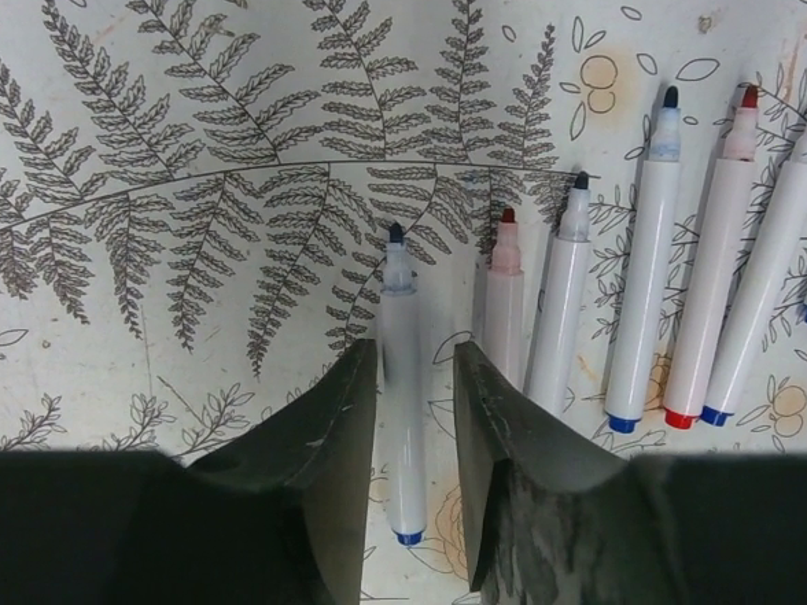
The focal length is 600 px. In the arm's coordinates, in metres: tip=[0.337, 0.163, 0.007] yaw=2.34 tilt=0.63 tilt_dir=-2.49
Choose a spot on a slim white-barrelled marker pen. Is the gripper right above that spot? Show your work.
Slim white-barrelled marker pen: pixel (402, 365)
Where the gripper would land: (414, 348)
Error right in the image ≈ -0.003 m
Error up in the image ≈ -0.004 m
Image right, in the arm's axes = (cos(yaw), sin(yaw)) = (cos(2.34), sin(2.34)) = (-0.696, 0.718)
Image up, in the arm's axes = (-sin(yaw), cos(yaw)) = (-0.718, -0.696)
Move = error right × image right + error up × image up = -0.003 × (-0.696, 0.718) + (-0.004) × (-0.718, -0.696) = (0.005, 0.001) m
Target = tip + move = (0.337, 0.163) + (0.005, 0.001) = (0.342, 0.164) m
Distance to move = √(0.005² + 0.001²) = 0.005 m
Lined up (within 0.02 m)? 0.005 < 0.02, so yes
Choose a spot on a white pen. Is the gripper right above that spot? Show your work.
White pen: pixel (633, 357)
Where the gripper would land: (414, 348)
Error right in the image ≈ 0.057 m
Error up in the image ≈ -0.002 m
Image right, in the arm's axes = (cos(yaw), sin(yaw)) = (cos(2.34), sin(2.34)) = (-0.696, 0.718)
Image up, in the arm's axes = (-sin(yaw), cos(yaw)) = (-0.718, -0.696)
Move = error right × image right + error up × image up = 0.057 × (-0.696, 0.718) + (-0.002) × (-0.718, -0.696) = (-0.038, 0.042) m
Target = tip + move = (0.337, 0.163) + (-0.038, 0.042) = (0.299, 0.205) m
Distance to move = √((-0.038)² + 0.042²) = 0.057 m
Lined up (within 0.02 m)? 0.057 ≥ 0.02, so no
